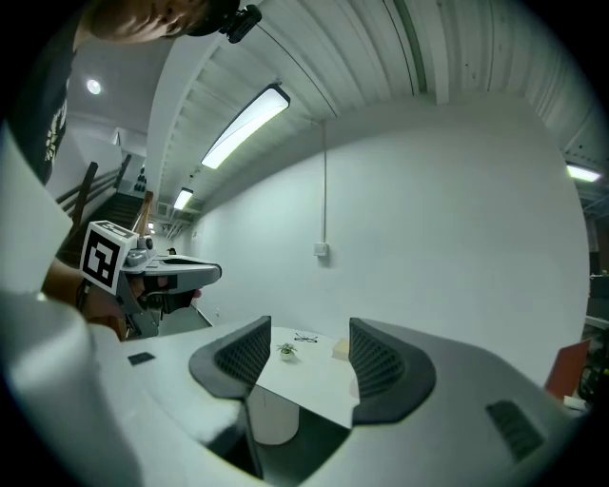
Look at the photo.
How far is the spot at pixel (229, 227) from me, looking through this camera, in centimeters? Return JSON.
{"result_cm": 193}

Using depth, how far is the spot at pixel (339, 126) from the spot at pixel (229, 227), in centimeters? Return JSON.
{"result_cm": 184}

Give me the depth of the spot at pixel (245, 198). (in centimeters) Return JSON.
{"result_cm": 178}

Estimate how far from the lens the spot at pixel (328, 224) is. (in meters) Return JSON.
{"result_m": 1.01}

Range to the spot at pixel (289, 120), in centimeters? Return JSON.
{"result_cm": 118}

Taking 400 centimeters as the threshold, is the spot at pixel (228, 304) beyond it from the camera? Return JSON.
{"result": false}

